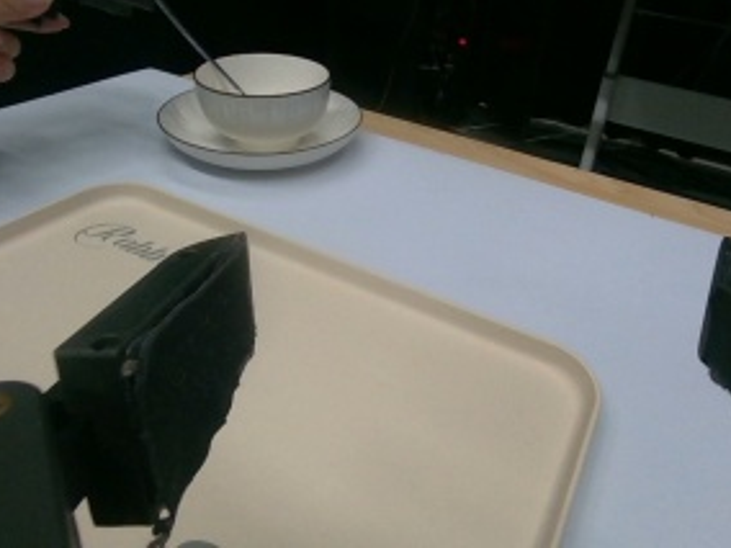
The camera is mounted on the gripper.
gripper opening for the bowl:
10 cm
